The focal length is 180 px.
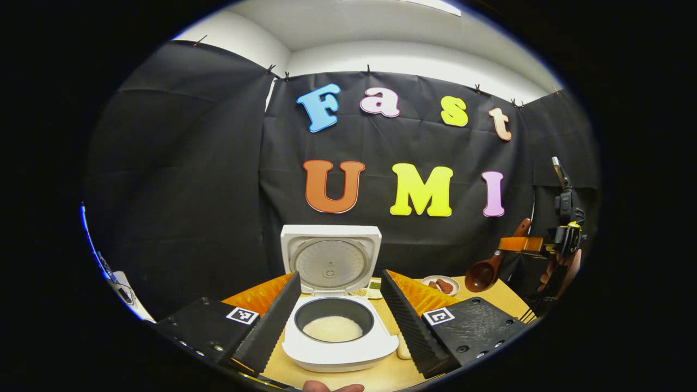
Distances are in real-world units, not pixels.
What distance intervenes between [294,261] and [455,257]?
2.898 feet

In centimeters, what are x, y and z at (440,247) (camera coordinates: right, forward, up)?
(50.6, 82.3, -30.9)

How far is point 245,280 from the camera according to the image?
73.4cm

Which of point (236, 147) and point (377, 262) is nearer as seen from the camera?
point (236, 147)

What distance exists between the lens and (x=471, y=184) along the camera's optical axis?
0.780m

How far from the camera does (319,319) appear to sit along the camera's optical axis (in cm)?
38.6

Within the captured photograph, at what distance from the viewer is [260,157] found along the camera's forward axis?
890 mm

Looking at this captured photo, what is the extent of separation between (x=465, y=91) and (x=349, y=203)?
112.2cm

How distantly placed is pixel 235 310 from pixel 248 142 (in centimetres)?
94.0

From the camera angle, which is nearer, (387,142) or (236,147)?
(236,147)

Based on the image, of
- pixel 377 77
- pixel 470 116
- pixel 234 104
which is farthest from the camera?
pixel 377 77

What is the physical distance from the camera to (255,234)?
2.761ft

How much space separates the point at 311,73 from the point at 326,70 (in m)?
0.108

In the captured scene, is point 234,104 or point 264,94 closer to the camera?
point 234,104

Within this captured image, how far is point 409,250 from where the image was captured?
0.846 m

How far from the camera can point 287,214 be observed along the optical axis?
910 millimetres

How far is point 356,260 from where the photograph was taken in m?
0.416

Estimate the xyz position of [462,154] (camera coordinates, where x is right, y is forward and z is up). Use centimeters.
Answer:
(63.6, 78.9, 27.6)

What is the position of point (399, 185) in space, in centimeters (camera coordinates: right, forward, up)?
(26.5, 86.5, 7.0)

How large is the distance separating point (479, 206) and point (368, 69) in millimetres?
1160

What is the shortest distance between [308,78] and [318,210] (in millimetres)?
972

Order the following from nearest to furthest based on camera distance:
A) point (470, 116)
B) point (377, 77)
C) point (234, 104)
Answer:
point (234, 104) < point (470, 116) < point (377, 77)

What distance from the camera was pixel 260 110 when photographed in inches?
31.47
